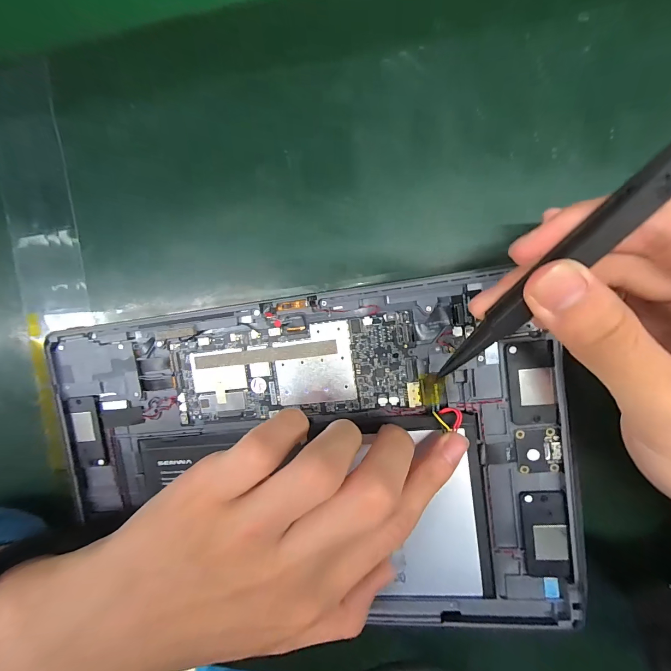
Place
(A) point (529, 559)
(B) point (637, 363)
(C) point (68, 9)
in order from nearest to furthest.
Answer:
1. (B) point (637, 363)
2. (A) point (529, 559)
3. (C) point (68, 9)

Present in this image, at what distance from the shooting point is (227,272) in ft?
1.41

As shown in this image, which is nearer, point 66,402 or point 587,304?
point 587,304

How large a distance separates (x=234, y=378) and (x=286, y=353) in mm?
31

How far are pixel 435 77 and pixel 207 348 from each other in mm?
176

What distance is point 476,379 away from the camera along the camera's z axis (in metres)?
0.15

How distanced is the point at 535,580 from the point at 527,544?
18 mm

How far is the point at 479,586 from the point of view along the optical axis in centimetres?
15.3

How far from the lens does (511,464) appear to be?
0.15m

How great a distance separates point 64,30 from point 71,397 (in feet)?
2.61

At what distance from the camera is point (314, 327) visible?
0.16m

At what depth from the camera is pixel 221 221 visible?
0.40m

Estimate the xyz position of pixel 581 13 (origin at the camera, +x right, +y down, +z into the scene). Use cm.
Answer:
(11.2, -14.6, 14.9)

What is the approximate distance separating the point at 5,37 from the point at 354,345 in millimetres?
794

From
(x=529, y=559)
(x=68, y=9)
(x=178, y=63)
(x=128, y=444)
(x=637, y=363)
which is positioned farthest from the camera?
(x=68, y=9)

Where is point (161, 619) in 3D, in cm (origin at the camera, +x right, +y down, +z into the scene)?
(-6.1, 9.9, 11.3)

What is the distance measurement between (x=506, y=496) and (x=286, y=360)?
0.12m

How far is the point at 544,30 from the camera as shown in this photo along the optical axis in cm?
15.2

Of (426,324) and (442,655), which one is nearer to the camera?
(426,324)

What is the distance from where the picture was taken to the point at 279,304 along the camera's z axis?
158mm

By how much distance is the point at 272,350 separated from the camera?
0.16m

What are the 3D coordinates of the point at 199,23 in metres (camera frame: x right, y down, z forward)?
(-0.133, -0.302, 0.327)

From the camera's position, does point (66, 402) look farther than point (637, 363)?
Yes
